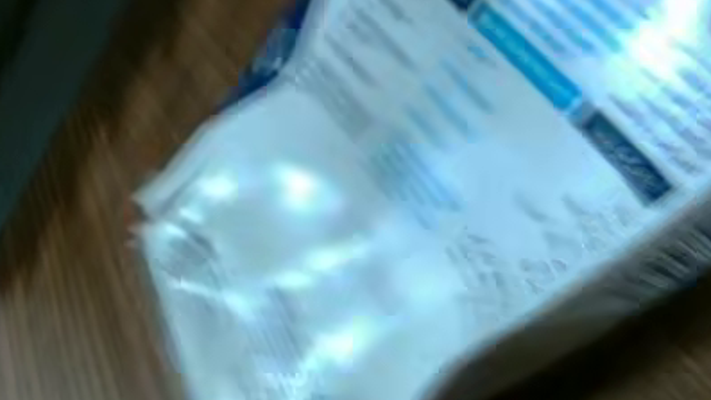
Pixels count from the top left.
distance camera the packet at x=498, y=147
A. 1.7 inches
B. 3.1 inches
B
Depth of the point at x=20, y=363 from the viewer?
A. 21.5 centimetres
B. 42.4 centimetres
A
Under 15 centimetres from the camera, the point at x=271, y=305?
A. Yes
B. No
A
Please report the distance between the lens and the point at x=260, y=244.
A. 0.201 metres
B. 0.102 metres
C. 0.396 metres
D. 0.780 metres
B
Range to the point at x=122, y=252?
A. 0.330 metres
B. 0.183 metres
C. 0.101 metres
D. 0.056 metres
B
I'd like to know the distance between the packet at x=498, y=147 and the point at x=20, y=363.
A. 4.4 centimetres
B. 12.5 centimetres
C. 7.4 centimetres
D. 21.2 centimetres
D
